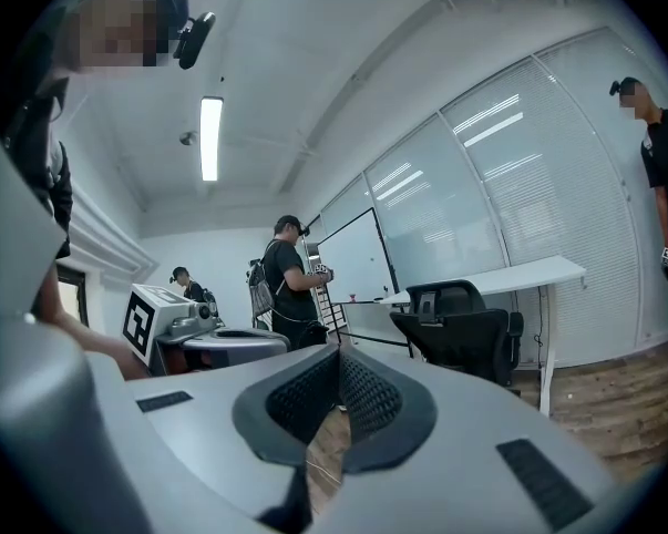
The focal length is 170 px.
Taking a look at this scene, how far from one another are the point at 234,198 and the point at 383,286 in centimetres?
308.4

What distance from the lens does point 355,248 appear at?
5.670 ft

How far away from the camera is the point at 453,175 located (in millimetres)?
1087

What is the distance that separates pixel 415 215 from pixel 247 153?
2.621 meters

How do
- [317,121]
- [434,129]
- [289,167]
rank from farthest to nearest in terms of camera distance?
[289,167], [317,121], [434,129]

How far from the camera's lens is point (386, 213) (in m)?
1.721

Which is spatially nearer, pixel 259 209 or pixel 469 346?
pixel 469 346

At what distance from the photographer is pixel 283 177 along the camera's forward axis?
2.874m

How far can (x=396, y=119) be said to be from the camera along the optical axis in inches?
52.27

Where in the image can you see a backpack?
(260, 293)

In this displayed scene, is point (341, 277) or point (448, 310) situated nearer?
point (448, 310)

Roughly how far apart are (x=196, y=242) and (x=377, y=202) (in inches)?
112.48

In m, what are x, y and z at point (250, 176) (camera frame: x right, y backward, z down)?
(-1.555, -2.729, -1.664)

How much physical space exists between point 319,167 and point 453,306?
273.2cm

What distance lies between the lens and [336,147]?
6.932 ft

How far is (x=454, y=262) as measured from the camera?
1.228 metres

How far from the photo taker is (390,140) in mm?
1450

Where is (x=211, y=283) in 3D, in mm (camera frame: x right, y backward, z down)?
(-1987, -2386, 261)
